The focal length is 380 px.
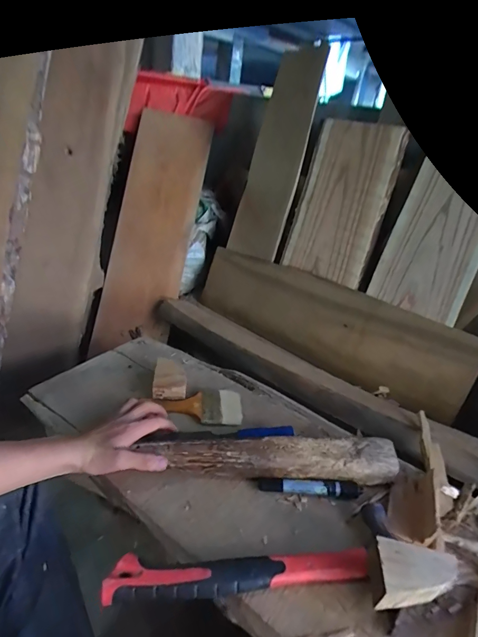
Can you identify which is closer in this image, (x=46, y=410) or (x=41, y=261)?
(x=46, y=410)

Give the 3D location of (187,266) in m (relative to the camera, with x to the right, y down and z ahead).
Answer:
(-0.161, -0.162, 1.190)

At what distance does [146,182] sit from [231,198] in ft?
1.055

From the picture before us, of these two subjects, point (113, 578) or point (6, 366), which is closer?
point (113, 578)

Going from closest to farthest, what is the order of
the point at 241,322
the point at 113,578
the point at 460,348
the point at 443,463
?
1. the point at 113,578
2. the point at 443,463
3. the point at 460,348
4. the point at 241,322

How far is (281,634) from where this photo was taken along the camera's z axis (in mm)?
382

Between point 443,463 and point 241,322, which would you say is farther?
point 241,322

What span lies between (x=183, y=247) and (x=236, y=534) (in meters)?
0.843

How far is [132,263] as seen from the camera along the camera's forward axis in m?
1.076

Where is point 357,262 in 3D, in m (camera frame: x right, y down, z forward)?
(0.284, -0.133, 0.912)

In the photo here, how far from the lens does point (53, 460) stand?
1.423ft

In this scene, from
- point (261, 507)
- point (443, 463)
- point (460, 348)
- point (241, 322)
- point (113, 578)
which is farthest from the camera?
point (241, 322)

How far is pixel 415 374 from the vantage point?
79.3cm

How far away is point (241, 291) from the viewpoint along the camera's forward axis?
1060 millimetres

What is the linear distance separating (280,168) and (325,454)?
2.510ft

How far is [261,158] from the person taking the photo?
3.397 feet

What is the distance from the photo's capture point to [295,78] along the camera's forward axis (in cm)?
94.9

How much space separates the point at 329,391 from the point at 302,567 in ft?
1.166

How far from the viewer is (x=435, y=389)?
0.772 meters

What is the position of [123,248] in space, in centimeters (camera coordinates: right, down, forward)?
(-32.7, -19.8, 108.0)

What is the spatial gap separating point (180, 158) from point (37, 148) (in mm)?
467

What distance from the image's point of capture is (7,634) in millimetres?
380

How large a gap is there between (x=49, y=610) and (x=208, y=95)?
135.7cm
